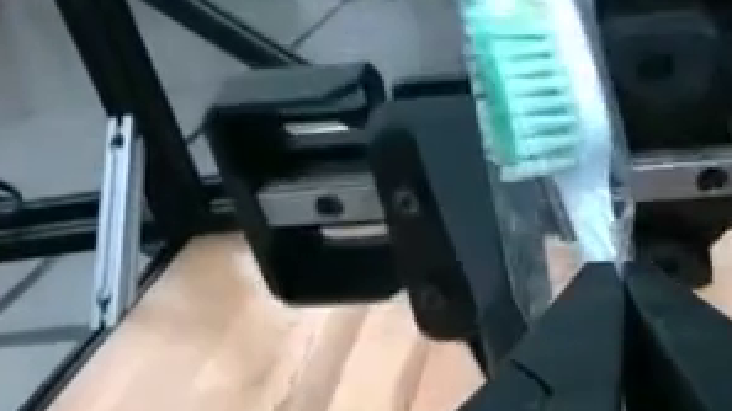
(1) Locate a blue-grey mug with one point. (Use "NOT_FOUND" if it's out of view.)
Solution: NOT_FOUND
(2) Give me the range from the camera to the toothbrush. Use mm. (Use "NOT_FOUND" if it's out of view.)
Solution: 116mm
